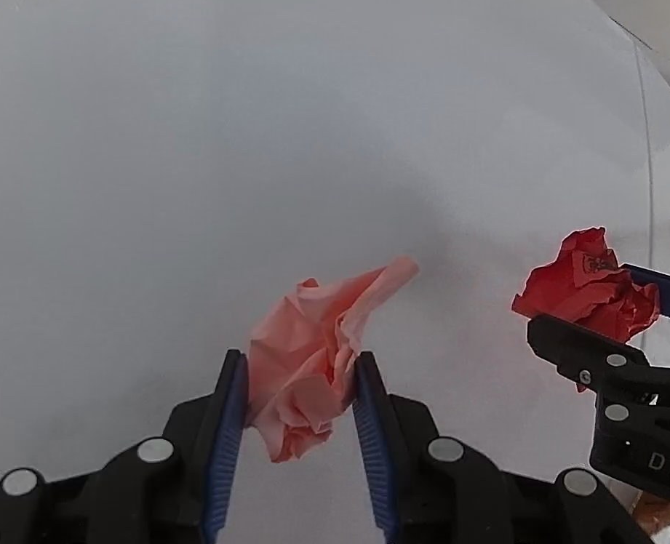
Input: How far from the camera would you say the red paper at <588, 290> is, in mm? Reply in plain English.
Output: Close to 164 millimeters.
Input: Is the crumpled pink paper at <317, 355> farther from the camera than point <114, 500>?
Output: Yes
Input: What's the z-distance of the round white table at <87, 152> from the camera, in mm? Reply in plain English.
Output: Its depth is about 213 millimeters.
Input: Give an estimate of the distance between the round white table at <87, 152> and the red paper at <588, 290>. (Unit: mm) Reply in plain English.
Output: I get 256 millimeters.
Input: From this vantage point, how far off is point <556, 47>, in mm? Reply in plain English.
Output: Its depth is about 359 millimeters.
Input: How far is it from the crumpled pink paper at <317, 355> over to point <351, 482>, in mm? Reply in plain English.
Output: Straight line: 95 millimeters.
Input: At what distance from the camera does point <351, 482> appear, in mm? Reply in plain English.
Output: Maybe 176 millimeters.
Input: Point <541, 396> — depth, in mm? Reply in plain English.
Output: Somewhere near 210 millimeters.
